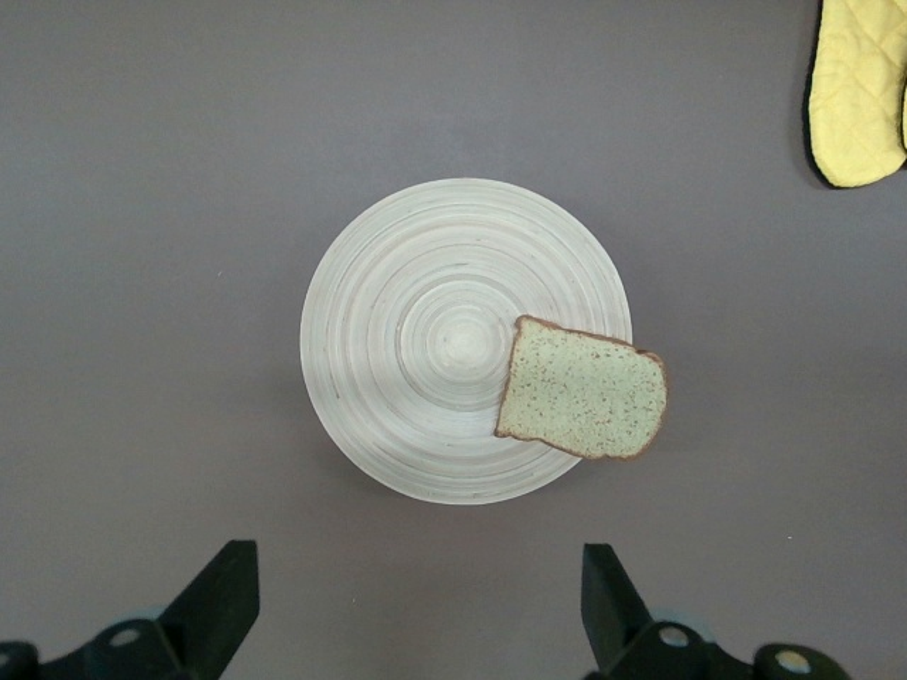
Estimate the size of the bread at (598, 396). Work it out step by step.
True size ≈ 13.9 cm
Opposite edges: (508, 375), (664, 412)
Apparent size = sqrt((664 - 508)^2 + (412 - 375)^2) = 160 px
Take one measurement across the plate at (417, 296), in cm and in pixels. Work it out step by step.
True size ≈ 29.8 cm
Opposite edges: (394, 488), (524, 189)
Apparent size = sqrt((524 - 394)^2 + (488 - 189)^2) = 326 px
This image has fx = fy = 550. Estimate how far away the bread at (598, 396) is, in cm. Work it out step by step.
Depth = focal length * true size / apparent size = 550 * 13.9 / 160 = 47.8 cm
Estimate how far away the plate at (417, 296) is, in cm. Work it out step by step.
Depth = focal length * true size / apparent size = 550 * 29.8 / 326 = 50.3 cm
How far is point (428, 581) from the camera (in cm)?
57.3
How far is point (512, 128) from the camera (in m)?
0.51
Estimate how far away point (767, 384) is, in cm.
53.4
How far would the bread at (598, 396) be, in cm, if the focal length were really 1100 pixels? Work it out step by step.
Depth = focal length * true size / apparent size = 1100 * 13.9 / 160 = 95.6 cm
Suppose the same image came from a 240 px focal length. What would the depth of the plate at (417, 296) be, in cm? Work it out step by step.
Depth = focal length * true size / apparent size = 240 * 29.8 / 326 = 21.9 cm
